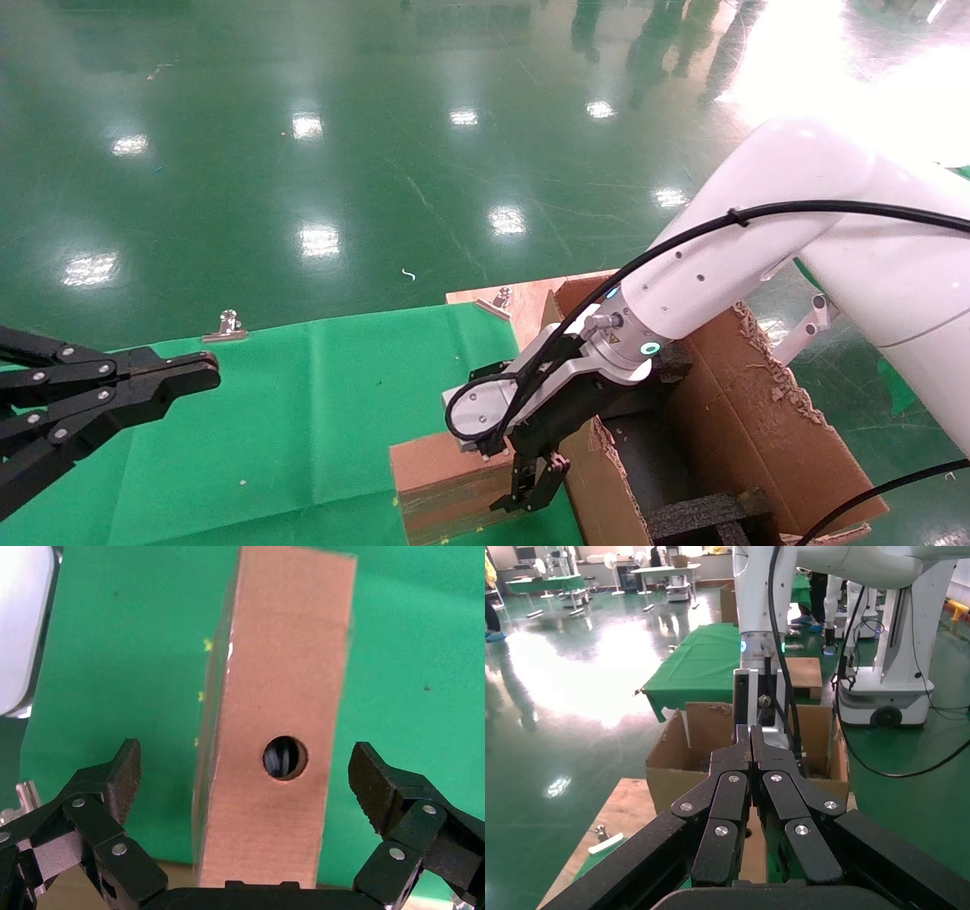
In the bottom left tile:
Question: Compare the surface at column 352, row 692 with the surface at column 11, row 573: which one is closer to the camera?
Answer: The surface at column 352, row 692 is closer to the camera.

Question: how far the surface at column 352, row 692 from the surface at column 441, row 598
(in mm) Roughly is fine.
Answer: It's about 158 millimeters.

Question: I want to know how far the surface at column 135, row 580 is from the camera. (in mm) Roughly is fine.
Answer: I'd say 372 millimeters.

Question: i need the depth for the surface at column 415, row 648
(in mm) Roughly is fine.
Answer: 409 millimeters, roughly.

